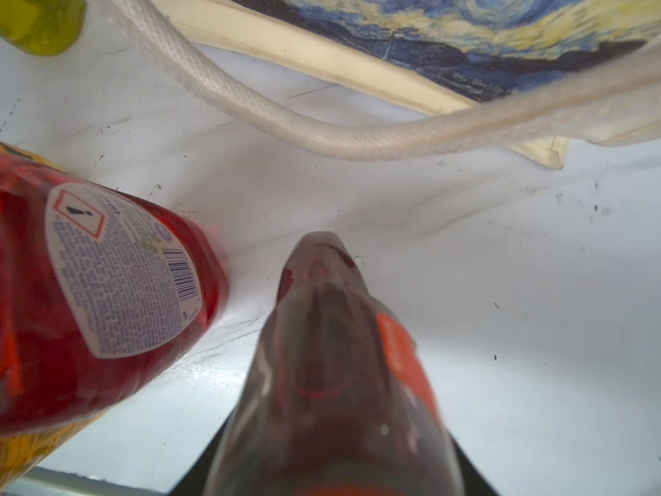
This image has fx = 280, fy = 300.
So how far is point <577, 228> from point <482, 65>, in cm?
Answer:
The distance separating point <577, 228> and point <482, 65> is roughly 16.9 cm.
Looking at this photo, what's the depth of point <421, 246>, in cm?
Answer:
In camera coordinates, point <421, 246> has a depth of 21.6 cm.
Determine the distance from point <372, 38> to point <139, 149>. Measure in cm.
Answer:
Straight-line distance, point <372, 38> to point <139, 149>: 18.1 cm.
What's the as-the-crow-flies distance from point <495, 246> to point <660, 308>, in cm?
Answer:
Going straight from point <495, 246> to point <660, 308> covers 14.4 cm.
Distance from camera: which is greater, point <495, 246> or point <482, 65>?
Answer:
Between point <495, 246> and point <482, 65>, the more distant from the lens is point <495, 246>.
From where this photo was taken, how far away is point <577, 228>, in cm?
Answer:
The depth of point <577, 228> is 22.5 cm.
